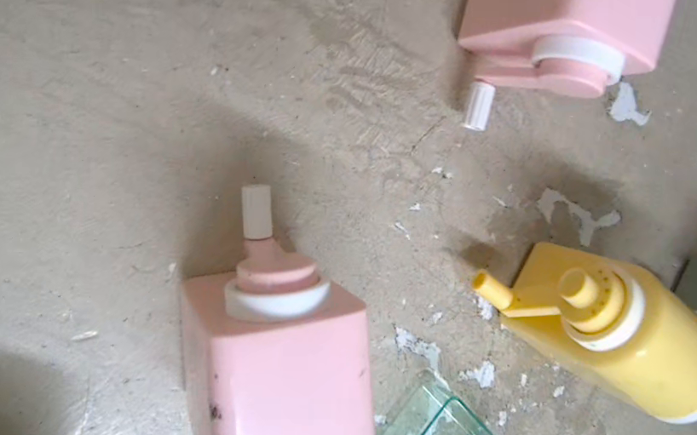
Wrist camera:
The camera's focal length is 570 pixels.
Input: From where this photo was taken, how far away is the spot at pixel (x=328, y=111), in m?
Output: 0.253
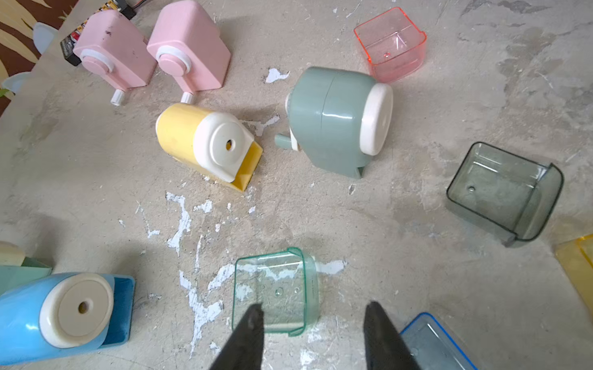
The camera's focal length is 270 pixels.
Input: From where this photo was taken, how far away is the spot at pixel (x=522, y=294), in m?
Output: 0.180
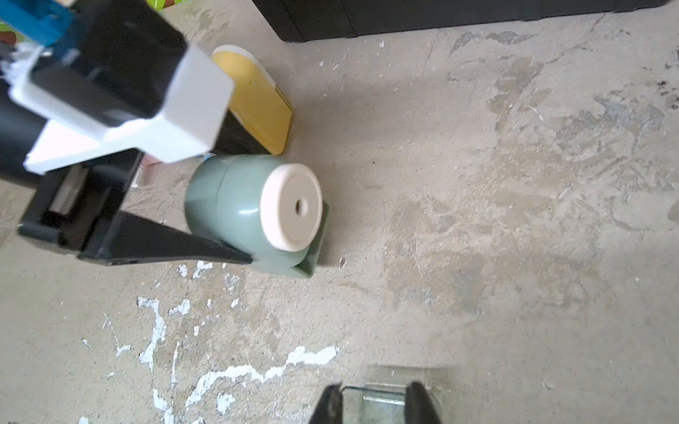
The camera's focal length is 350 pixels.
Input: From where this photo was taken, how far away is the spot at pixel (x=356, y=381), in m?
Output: 0.239
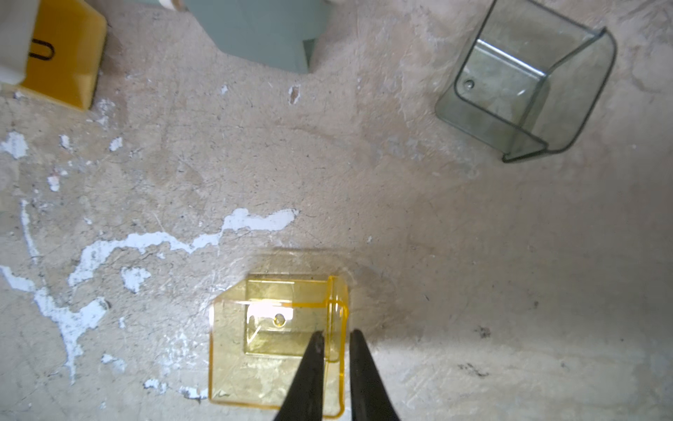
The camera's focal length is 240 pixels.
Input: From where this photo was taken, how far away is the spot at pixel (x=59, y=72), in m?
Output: 0.121
